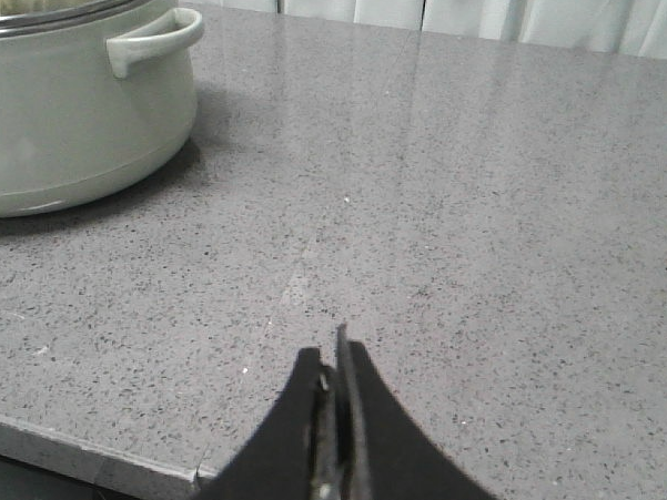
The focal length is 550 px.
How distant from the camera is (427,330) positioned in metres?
0.320

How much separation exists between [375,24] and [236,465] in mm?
734

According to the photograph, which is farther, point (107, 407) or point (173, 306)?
point (173, 306)

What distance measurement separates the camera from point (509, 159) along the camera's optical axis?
1.554 feet

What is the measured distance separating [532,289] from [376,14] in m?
0.502

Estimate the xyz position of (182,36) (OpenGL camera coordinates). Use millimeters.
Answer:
(-93, 132, -335)

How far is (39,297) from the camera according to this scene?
32.6 cm

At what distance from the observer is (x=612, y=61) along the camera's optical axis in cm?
65.6

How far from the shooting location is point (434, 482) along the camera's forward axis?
0.068 m

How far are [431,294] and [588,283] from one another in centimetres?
10.4

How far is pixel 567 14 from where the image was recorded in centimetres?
66.4

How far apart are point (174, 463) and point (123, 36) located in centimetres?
24.8

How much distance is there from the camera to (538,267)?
1.205 ft

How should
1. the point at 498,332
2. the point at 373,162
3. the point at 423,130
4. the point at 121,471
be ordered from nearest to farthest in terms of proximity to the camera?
the point at 121,471 < the point at 498,332 < the point at 373,162 < the point at 423,130

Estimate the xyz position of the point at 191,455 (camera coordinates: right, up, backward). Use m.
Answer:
(-0.066, -0.095, -0.256)

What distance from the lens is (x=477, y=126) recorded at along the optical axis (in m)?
0.519

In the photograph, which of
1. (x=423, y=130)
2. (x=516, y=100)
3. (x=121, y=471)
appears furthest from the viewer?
(x=516, y=100)

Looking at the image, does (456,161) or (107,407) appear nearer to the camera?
(107,407)

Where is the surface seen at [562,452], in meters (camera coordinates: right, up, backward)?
(0.108, -0.096, -0.266)

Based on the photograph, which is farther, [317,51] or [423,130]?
[317,51]

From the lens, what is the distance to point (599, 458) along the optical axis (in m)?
0.265

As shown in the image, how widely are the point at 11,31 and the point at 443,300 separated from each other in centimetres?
28.9

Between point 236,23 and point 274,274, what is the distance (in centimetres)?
48.4
